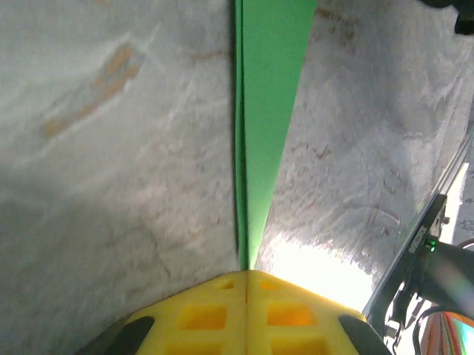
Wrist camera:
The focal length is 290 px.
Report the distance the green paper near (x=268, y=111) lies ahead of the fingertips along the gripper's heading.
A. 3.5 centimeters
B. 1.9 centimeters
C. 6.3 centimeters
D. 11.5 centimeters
B

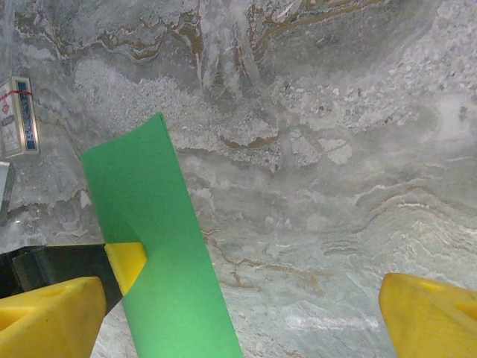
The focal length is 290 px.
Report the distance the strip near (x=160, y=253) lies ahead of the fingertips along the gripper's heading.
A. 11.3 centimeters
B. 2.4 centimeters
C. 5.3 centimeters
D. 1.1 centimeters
A

